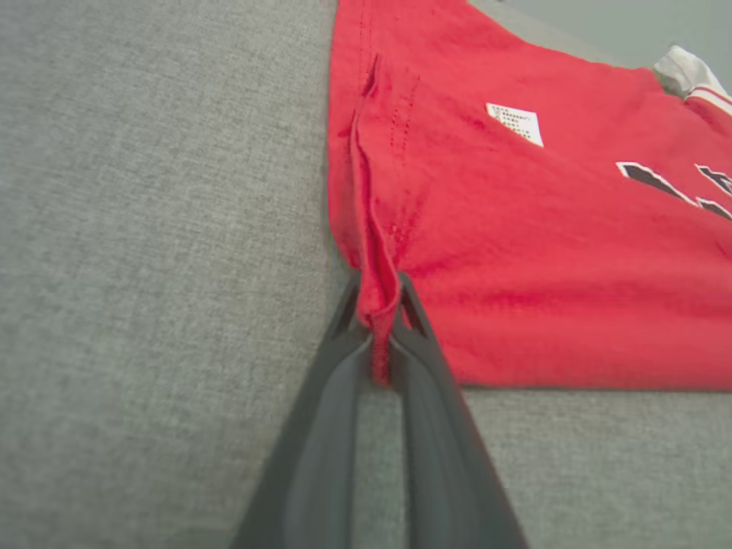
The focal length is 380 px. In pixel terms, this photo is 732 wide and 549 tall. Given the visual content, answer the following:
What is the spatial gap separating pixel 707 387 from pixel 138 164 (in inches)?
8.38

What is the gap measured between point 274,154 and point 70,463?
99 mm

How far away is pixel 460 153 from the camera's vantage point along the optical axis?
14.9 centimetres

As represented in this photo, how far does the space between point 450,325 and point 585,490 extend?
0.060m

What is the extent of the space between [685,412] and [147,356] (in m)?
0.171

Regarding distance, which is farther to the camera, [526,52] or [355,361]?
[526,52]

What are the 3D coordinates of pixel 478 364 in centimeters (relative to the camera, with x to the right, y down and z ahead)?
(3.4, 2.7, 11.2)

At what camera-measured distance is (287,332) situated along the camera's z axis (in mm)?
99

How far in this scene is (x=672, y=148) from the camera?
212mm

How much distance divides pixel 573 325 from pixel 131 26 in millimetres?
195

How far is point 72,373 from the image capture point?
0.270ft

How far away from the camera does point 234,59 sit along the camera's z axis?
0.460 ft

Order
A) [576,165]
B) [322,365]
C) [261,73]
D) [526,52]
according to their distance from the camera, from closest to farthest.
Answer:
[322,365]
[261,73]
[576,165]
[526,52]

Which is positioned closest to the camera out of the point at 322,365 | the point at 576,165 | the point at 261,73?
the point at 322,365

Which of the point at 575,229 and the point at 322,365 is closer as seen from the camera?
the point at 322,365

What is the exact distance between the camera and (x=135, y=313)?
0.091 metres

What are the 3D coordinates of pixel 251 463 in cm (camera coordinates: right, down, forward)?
(-2.6, 4.3, 8.6)

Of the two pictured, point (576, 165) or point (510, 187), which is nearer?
point (510, 187)

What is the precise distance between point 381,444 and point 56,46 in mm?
165

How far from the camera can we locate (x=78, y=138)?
0.106 meters

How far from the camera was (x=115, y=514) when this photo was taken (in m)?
0.075

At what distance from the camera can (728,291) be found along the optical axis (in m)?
0.150

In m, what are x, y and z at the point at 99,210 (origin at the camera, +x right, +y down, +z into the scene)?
(-0.072, -0.017, 0.098)
